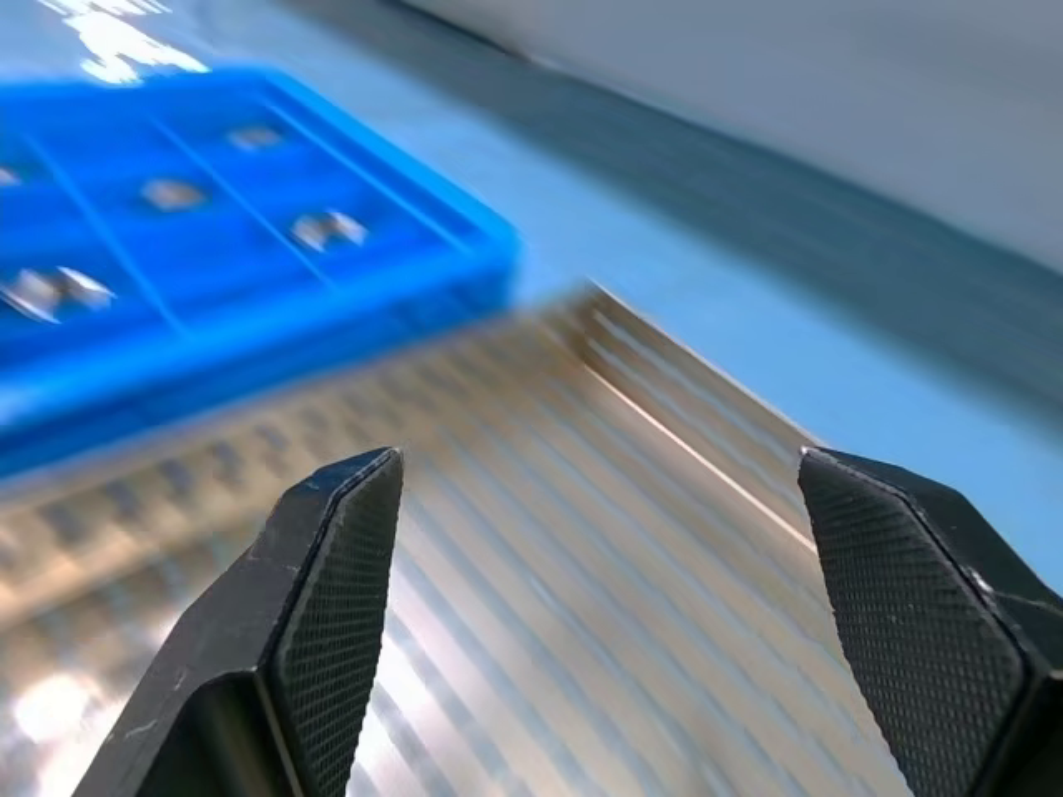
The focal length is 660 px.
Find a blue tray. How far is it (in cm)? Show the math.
Location: (178, 311)
Opposite edges: (89, 275), (514, 244)
Apparent size = sqrt((514 - 89)**2 + (275 - 244)**2) = 426 px
Physical size ~ 16.7 cm
Depth = focal length * physical size / apparent size = 660 * 16.7 / 426 = 25.9 cm
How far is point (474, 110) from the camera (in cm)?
52.6
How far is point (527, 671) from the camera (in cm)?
19.1
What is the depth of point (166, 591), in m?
0.19
